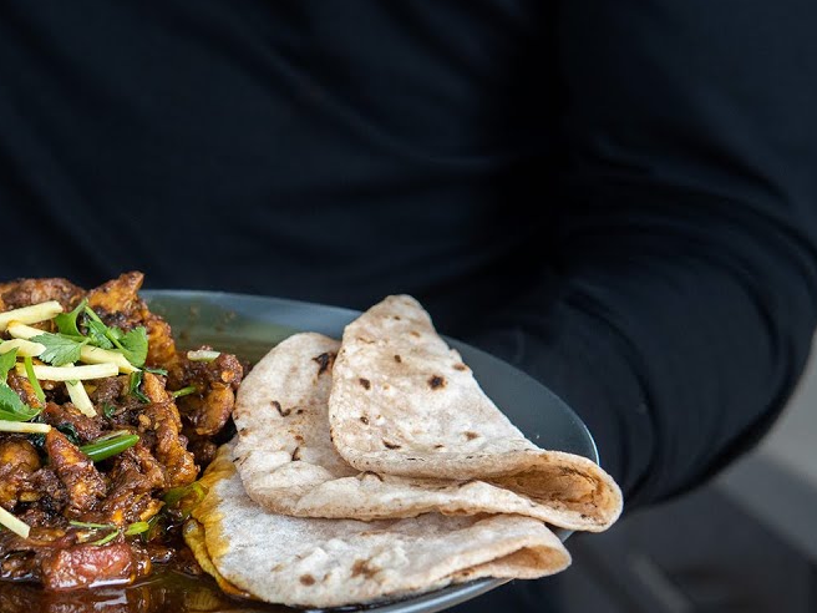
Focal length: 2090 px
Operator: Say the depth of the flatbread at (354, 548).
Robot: 26.6 inches
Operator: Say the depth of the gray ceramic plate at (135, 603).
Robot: 25.4 inches
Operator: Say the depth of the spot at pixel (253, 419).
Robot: 29.4 inches
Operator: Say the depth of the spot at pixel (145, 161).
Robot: 36.8 inches
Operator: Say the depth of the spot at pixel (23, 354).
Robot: 28.3 inches
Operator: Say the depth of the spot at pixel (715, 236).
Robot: 33.2 inches
